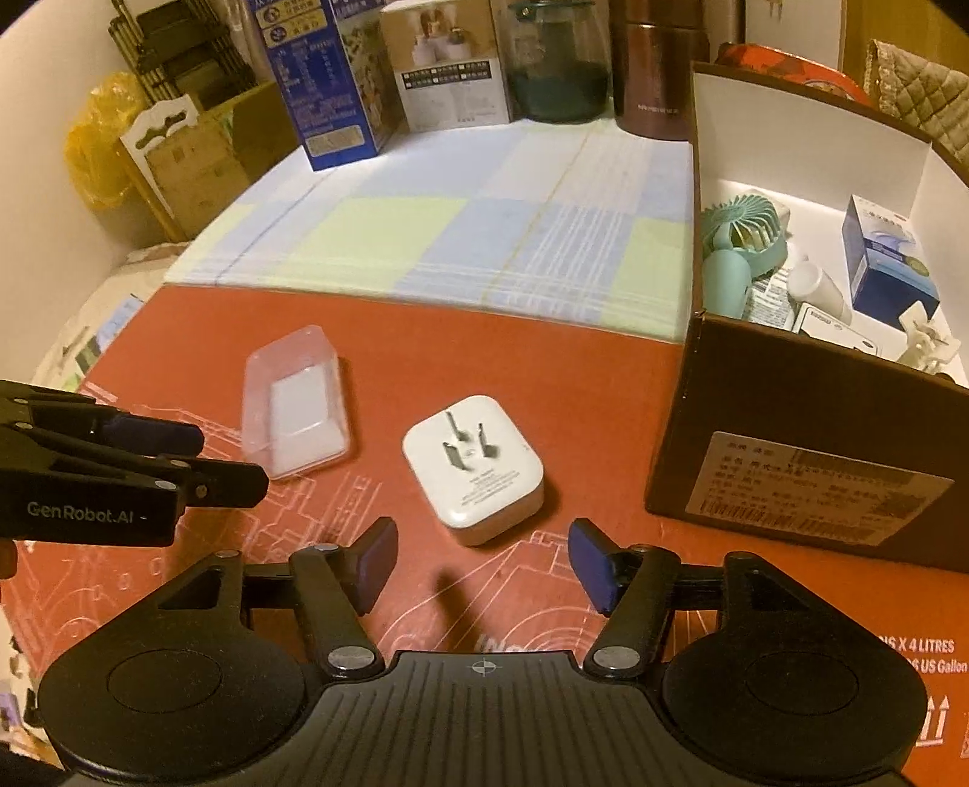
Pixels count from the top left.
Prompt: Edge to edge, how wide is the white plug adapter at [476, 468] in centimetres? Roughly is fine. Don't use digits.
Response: five centimetres

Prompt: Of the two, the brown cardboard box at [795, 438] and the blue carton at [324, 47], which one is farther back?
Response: the blue carton

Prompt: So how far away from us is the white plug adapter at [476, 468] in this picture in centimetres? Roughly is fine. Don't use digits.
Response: nineteen centimetres

